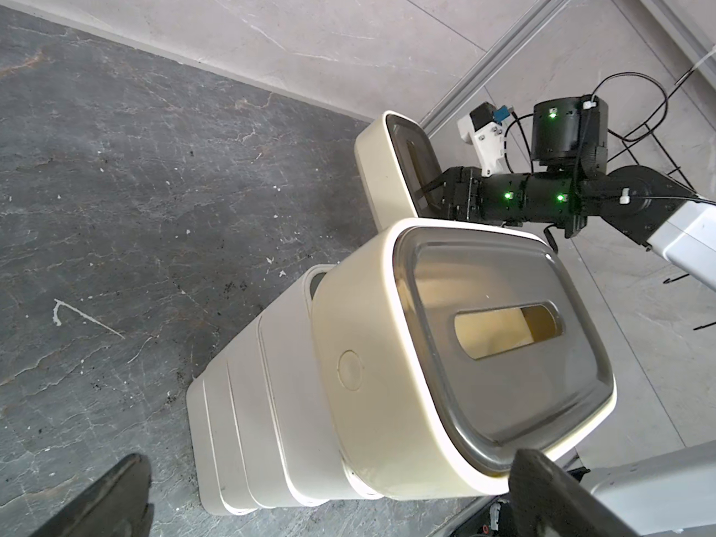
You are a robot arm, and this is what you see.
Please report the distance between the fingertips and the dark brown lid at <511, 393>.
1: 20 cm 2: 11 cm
2: 11 cm
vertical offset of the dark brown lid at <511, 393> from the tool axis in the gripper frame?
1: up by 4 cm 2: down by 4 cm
2: down by 4 cm
